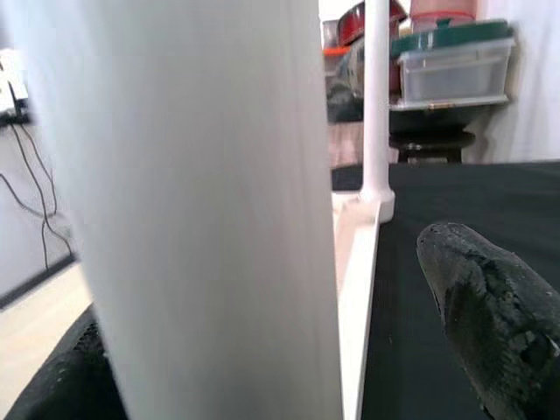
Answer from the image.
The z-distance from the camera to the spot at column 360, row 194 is 19.1 in.
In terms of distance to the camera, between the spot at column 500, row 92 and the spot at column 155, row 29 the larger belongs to the spot at column 500, row 92.
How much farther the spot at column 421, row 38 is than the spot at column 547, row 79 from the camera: 5.7 in.
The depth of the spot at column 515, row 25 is 36.1 in.
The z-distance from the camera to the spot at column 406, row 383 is 8.9 in.
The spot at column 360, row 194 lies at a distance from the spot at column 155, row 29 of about 18.0 in.
